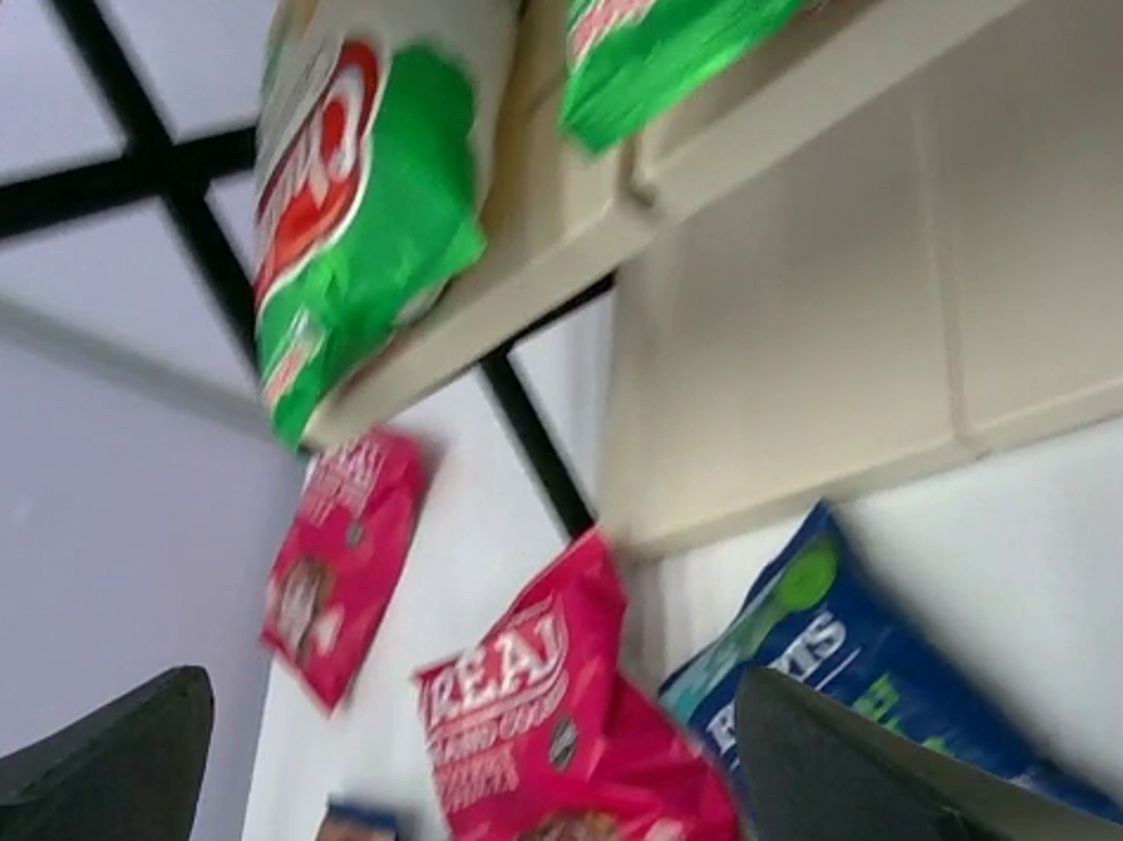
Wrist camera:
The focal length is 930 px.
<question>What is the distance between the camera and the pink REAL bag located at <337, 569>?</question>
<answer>86.7 cm.</answer>
